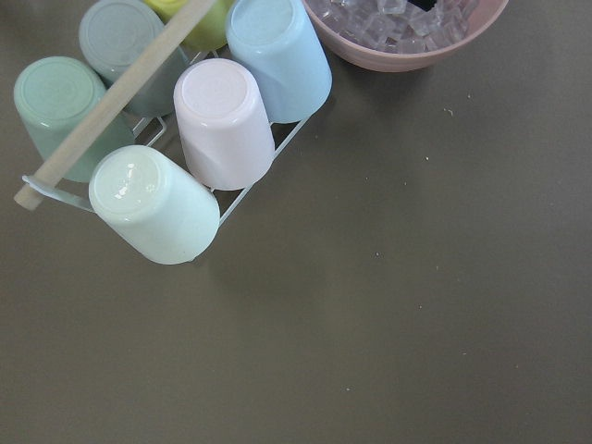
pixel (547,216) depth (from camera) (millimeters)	429
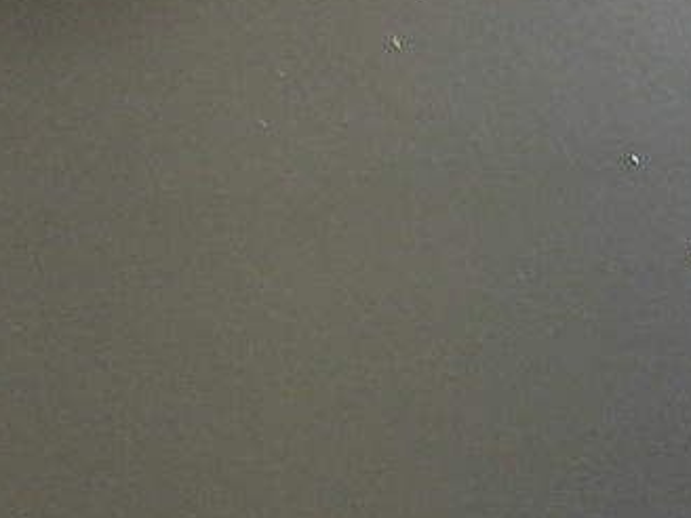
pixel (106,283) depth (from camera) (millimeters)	379
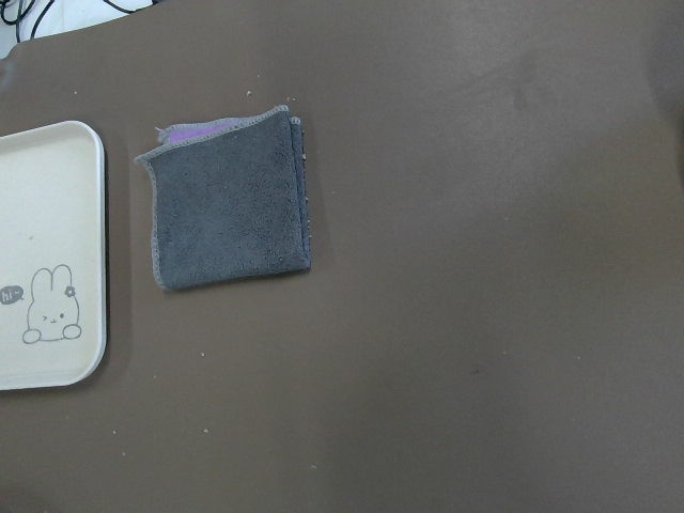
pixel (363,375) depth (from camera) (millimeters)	339
